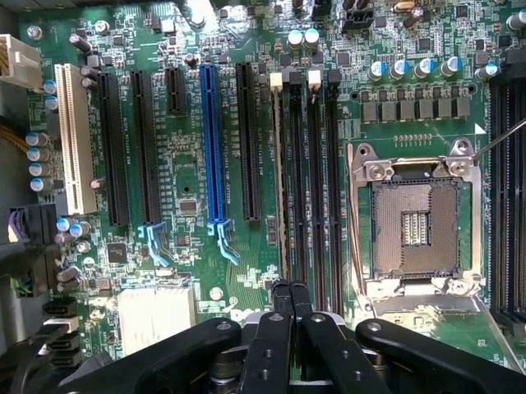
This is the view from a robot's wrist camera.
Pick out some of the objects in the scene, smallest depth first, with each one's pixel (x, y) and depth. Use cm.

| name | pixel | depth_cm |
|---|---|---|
| white cable connector | [25, 70] | 18.1 |
| green computer motherboard | [246, 128] | 18.8 |
| black cable connector | [47, 334] | 19.0 |

